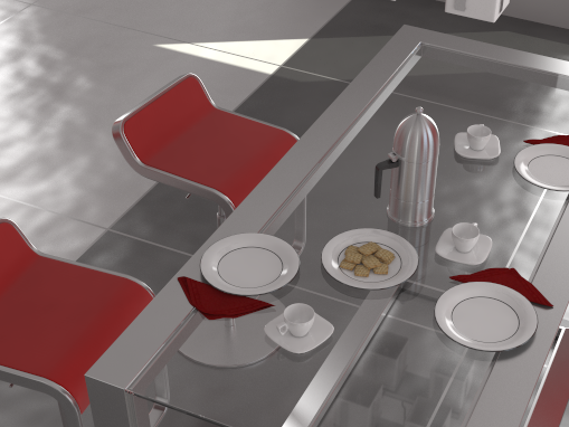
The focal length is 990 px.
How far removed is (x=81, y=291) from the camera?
2.52m

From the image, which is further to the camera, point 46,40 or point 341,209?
point 46,40

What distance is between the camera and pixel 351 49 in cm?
517

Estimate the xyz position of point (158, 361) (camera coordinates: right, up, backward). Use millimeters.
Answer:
(-245, -289, -1950)

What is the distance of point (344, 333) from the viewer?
2.00 metres

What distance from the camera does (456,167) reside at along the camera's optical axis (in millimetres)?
2492

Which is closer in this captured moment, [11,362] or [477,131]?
[11,362]

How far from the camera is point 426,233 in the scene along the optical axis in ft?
7.46

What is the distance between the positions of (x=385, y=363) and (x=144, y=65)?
338 cm

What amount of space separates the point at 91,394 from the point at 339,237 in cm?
65

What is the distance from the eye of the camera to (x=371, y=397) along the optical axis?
6.11ft

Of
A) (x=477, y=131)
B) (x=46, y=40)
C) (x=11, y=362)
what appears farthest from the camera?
(x=46, y=40)

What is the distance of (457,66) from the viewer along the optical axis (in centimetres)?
292

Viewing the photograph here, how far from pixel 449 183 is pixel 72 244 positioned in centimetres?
189

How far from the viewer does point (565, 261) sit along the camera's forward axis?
219cm

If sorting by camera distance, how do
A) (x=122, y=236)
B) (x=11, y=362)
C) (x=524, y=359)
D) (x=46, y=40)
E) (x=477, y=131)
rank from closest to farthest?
(x=524, y=359) → (x=11, y=362) → (x=477, y=131) → (x=122, y=236) → (x=46, y=40)

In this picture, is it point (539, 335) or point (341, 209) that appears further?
point (341, 209)

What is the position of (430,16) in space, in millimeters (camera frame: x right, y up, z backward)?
(811, 1090, -5494)

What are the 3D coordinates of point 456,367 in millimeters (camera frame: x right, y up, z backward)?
(339, -303, -1923)

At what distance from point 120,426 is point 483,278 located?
0.82m

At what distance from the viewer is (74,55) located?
5.11 metres

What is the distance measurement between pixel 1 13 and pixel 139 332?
388 centimetres

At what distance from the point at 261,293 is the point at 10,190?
2345 mm
